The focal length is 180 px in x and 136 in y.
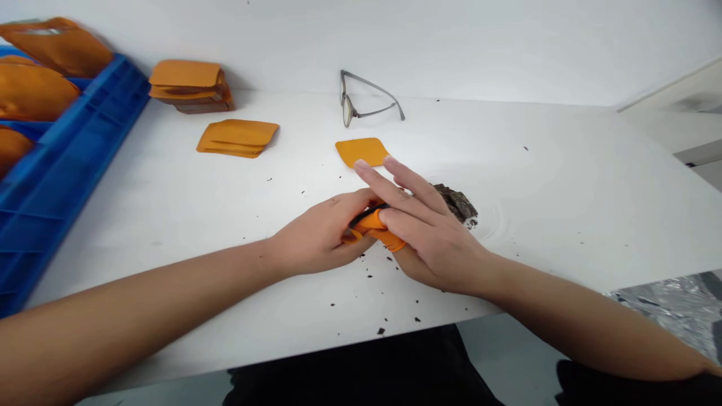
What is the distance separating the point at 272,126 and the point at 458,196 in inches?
12.12

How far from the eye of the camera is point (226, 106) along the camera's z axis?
10.63 inches

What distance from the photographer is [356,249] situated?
0.150 meters

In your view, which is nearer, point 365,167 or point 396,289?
point 365,167

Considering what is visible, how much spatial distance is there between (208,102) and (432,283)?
1.318ft

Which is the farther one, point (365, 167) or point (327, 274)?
point (327, 274)

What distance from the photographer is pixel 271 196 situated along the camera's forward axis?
22.5cm

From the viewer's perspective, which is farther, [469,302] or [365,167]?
[469,302]

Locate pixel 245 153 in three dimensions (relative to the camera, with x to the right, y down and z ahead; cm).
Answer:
(-16.1, -9.1, 24.6)

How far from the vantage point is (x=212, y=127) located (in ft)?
0.839

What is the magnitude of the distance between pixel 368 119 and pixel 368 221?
11.29 inches

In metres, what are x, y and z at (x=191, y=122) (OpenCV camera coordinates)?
(-0.250, -0.156, 0.261)

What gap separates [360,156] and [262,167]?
0.463ft

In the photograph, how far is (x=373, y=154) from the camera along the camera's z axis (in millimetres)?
279

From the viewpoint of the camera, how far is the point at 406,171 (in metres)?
0.137

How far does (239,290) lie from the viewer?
0.466 ft

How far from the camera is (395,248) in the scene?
14.1 cm

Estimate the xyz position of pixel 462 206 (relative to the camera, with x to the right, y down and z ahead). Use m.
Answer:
(0.141, 0.008, 0.239)

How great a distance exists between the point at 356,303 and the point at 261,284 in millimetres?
98

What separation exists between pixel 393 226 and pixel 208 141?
0.963ft

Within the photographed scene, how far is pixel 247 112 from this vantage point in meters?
0.281
